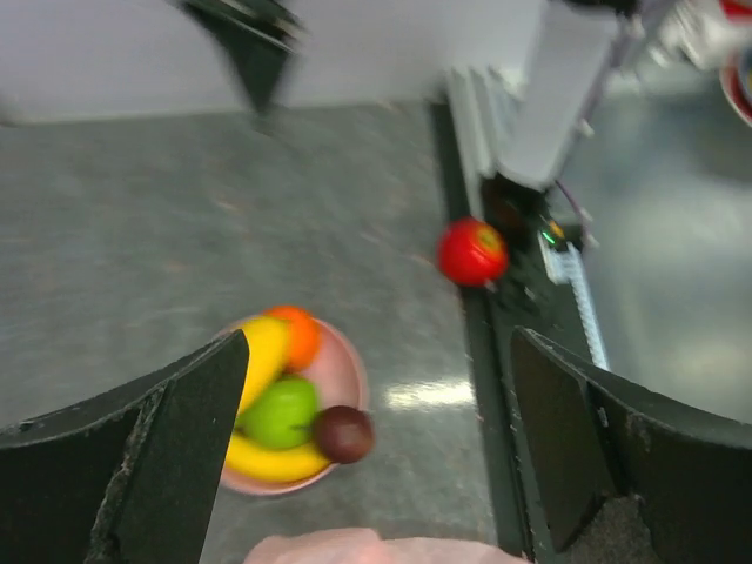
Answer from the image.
Assuming camera axes x right, y forward, z up, what's the position vector of the green apple with respect to the gripper fingertips, in centimetres? -> (-10.0, 29.5, -11.3)
